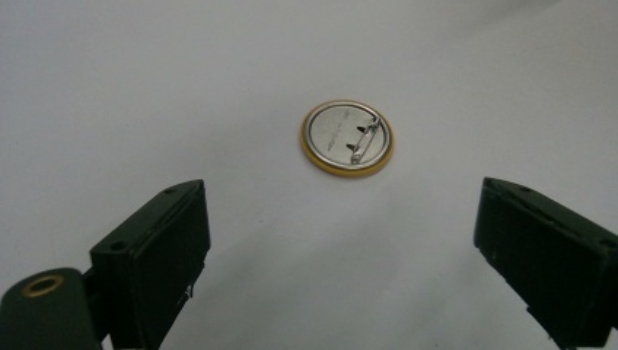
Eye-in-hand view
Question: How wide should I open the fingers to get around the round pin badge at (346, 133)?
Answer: It's about 0.044 m across.

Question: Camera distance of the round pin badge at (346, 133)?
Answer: Estimated at 0.153 m.

